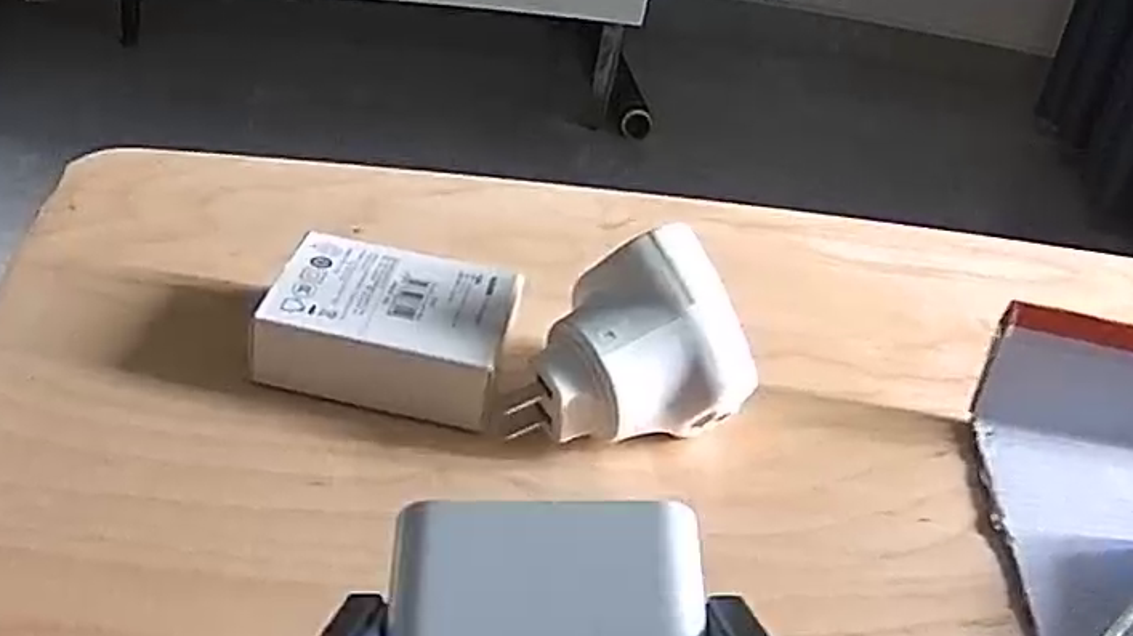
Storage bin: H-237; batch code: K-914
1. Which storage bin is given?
The storage bin is H-237.
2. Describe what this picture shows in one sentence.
A small white box with printing on it lies next to a white plug-in device with metal prongs on a light wooden table, with a gripper at the bottom edge and part of a cardboard object on the right.
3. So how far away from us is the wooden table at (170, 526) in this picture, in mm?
310 mm
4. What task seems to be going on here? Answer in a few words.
Possibly picking up tabletop items
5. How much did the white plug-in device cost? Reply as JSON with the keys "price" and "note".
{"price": null, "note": "The price can't be told from the photo."}
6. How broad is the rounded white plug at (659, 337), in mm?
61 mm
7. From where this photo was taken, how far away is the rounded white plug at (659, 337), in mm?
344 mm
